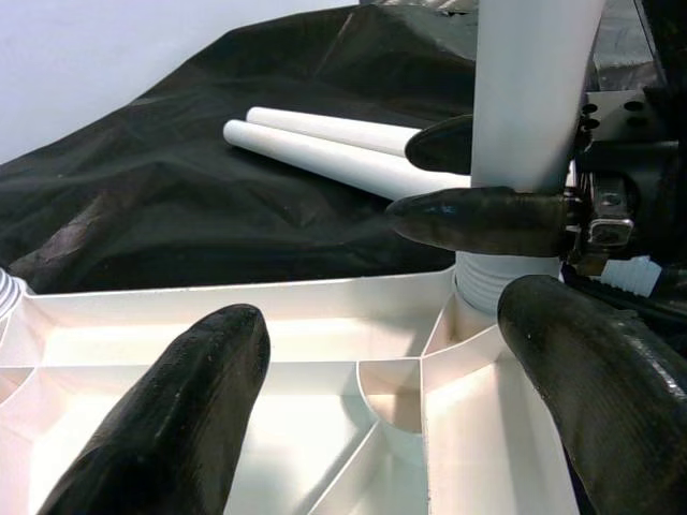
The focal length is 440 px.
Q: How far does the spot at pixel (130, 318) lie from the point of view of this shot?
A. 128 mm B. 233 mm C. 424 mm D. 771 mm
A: B. 233 mm
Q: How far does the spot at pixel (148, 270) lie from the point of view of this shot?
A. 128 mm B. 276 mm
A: B. 276 mm
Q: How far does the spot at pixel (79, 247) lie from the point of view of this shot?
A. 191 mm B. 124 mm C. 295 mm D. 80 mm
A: C. 295 mm
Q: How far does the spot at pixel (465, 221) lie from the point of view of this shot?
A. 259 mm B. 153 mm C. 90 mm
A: B. 153 mm
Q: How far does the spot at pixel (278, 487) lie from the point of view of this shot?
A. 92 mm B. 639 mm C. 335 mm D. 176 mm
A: D. 176 mm
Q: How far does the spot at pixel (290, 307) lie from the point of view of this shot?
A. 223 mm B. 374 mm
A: A. 223 mm
